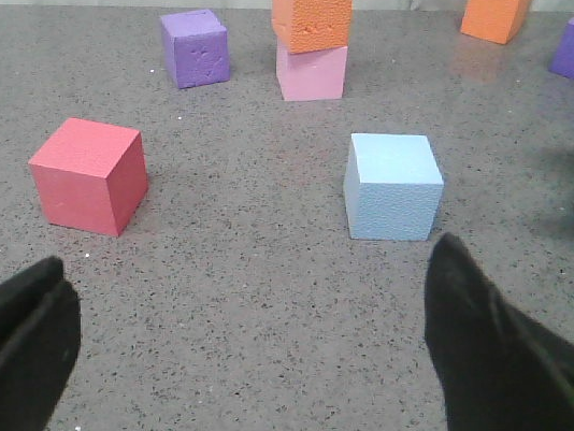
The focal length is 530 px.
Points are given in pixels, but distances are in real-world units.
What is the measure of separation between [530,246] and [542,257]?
1.2 cm

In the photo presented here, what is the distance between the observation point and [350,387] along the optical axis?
32.5 centimetres

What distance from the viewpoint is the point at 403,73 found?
60.8 centimetres

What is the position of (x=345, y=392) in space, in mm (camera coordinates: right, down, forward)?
(34, 105, 323)

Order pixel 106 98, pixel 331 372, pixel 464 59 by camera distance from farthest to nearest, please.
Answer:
pixel 464 59
pixel 106 98
pixel 331 372

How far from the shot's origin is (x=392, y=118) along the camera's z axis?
540mm

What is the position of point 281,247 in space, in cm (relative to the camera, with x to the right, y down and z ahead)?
(-0.5, 2.4, 40.4)

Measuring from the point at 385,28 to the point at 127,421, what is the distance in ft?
1.898

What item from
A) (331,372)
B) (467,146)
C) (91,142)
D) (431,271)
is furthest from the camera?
(467,146)

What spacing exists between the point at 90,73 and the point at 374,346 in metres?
0.437

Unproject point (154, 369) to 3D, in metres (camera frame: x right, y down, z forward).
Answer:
(-0.081, 0.094, 0.327)

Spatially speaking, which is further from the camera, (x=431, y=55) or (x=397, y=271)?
(x=431, y=55)

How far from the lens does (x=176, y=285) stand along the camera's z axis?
373 mm

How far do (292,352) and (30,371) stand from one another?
0.268 metres

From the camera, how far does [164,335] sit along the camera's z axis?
1.128ft

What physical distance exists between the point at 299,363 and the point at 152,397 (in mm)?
90

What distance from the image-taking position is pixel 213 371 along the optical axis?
0.328 meters

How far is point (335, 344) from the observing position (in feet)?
1.135

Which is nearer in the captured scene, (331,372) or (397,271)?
(331,372)

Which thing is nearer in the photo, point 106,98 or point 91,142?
point 91,142

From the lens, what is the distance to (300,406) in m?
0.316

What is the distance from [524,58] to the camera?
64.5 cm

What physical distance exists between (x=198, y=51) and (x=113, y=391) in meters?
0.357
